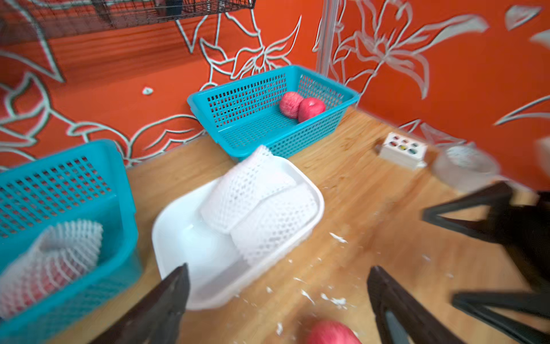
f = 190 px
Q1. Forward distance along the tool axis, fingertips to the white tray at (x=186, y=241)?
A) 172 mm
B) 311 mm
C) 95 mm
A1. A) 172 mm

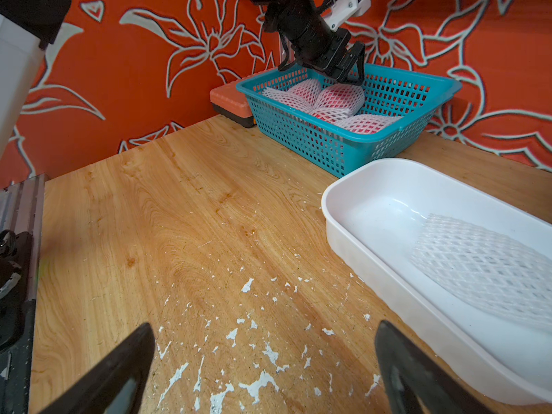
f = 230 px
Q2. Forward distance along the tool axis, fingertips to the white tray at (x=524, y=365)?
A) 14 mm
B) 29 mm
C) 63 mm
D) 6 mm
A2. C) 63 mm

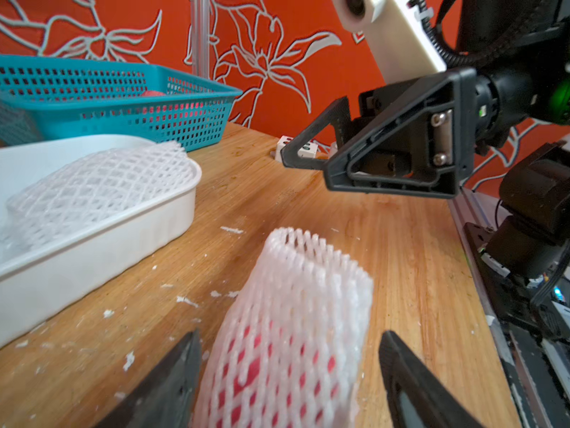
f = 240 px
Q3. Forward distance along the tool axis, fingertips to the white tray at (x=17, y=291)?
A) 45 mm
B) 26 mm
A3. A) 45 mm

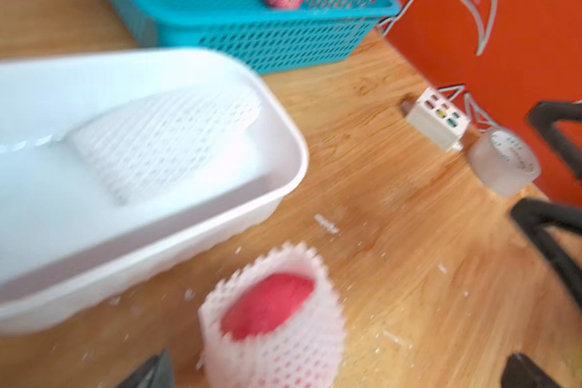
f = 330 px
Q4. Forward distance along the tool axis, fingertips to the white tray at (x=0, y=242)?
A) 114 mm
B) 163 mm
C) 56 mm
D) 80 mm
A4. A) 114 mm

